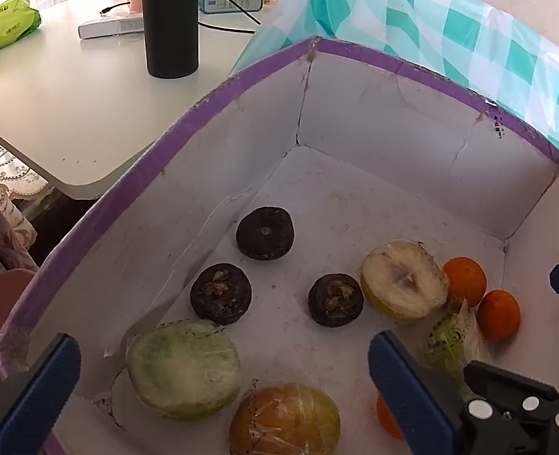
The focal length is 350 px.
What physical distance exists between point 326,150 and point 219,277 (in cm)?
18.2

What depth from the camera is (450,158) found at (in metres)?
0.294

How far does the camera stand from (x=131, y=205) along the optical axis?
0.496 feet

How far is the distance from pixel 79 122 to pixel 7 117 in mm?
116

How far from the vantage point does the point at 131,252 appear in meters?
0.165

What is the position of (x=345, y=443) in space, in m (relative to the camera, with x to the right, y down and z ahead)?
(0.046, 0.133, 0.189)

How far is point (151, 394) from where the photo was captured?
16.4 cm

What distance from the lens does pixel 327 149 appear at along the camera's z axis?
0.341m

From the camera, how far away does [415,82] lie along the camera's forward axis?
10.48 inches

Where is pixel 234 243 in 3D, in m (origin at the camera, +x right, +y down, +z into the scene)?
(-0.035, 0.012, 0.270)

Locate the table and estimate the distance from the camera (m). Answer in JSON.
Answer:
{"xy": [67, 90], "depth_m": 0.358}

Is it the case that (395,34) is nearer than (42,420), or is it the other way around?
(42,420)

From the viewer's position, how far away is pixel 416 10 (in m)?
0.445

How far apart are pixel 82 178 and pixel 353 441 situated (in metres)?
0.291

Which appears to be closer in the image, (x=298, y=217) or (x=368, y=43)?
(x=298, y=217)

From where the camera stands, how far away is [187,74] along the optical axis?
395 millimetres

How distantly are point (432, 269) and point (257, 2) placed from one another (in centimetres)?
61.2

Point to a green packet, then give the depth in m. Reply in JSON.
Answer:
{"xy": [8, 22], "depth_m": 0.450}

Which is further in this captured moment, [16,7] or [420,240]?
[16,7]
